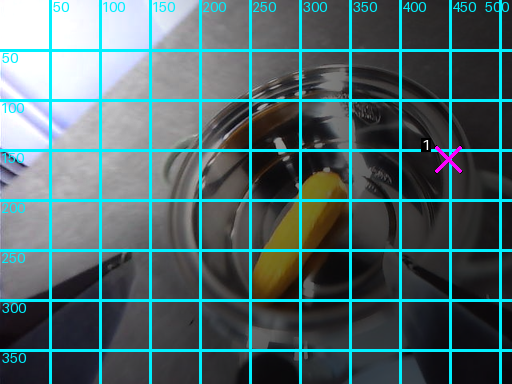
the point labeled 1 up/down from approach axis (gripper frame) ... 0.002 m up
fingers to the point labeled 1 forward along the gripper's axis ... 0.126 m
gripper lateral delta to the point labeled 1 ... 0.129 m right
